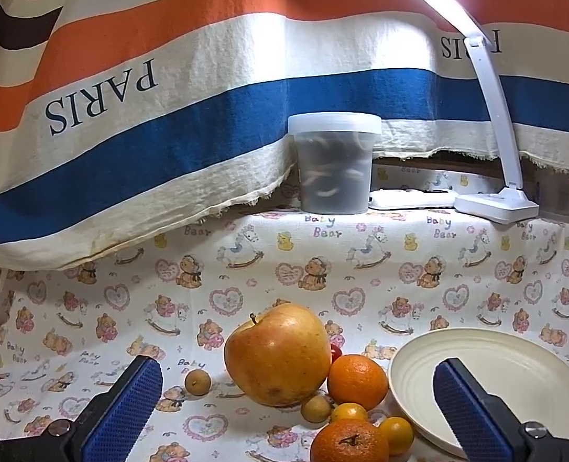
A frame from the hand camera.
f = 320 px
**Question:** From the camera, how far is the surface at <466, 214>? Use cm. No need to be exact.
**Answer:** 35

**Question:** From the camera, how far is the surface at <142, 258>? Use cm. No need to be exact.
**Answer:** 33

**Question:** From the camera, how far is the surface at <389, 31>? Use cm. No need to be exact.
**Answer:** 32

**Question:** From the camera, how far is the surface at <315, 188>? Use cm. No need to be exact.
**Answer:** 34

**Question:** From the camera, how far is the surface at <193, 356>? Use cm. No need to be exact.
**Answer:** 32

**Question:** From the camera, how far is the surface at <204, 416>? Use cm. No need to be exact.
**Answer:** 23

